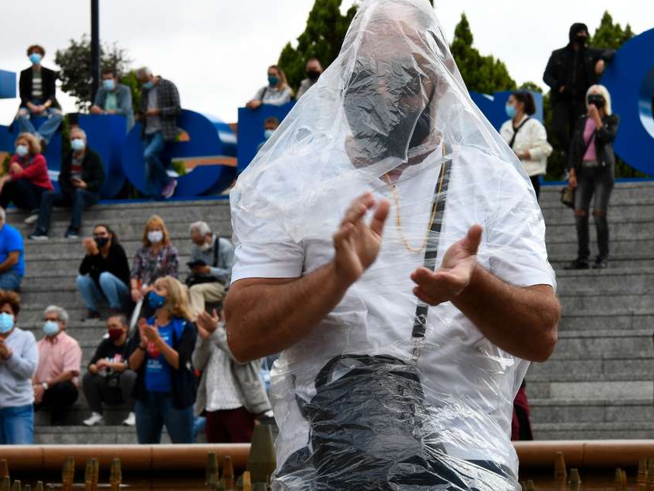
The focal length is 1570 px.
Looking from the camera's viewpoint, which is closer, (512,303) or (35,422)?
(512,303)

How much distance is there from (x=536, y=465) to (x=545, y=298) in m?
5.03

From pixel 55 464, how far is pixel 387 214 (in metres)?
5.67

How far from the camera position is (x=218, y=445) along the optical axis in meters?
8.27

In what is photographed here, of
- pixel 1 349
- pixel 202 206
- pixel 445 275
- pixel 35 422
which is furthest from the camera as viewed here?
pixel 202 206

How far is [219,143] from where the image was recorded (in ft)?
78.3

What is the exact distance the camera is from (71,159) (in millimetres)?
21899

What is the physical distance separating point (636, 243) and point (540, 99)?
14.7 ft

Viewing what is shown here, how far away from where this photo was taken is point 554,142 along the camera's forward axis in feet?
127

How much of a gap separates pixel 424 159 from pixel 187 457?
511 cm

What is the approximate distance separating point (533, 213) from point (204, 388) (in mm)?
7590

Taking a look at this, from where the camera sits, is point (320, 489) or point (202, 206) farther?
point (202, 206)

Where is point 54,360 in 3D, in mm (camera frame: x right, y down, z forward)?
(-2639, 1115, 15350)

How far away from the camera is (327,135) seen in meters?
3.47

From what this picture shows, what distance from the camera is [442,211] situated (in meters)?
3.32

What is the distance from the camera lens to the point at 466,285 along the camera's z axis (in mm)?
2988

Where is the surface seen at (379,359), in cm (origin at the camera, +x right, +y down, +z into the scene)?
(11, 23, 322)

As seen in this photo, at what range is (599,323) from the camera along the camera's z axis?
641 inches

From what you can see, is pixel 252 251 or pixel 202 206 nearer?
pixel 252 251

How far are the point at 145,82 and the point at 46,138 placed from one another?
6.26 feet

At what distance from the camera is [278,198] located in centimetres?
335

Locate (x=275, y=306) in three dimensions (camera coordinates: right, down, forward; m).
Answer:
(-0.10, 0.12, 3.15)

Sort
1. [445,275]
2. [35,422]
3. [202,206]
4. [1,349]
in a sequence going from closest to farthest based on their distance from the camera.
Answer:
[445,275]
[1,349]
[35,422]
[202,206]
